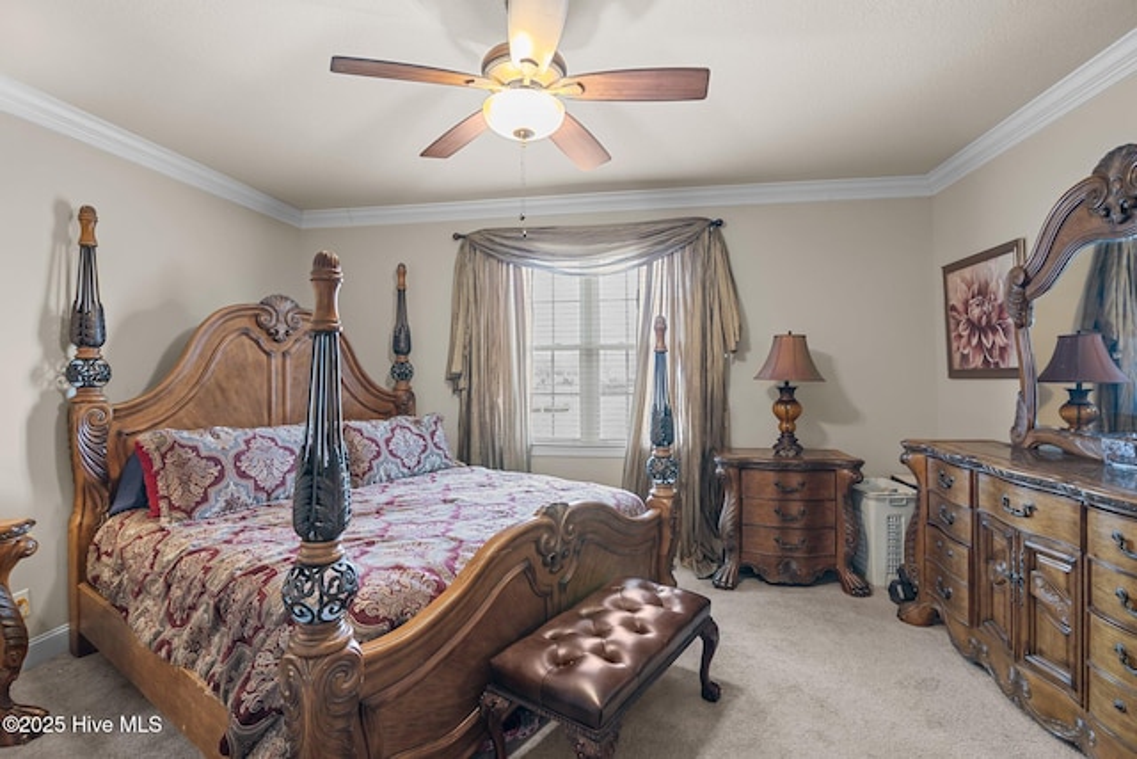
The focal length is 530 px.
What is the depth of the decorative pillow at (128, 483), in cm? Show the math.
Opposite edges: (135, 451), (135, 509)
Physical size ≈ 27.5 cm
Size in pixels = 509 - 451 = 58 px
Distance = focal length * physical size / size in pixels = 530 * 27.5 / 58 = 251.3 cm
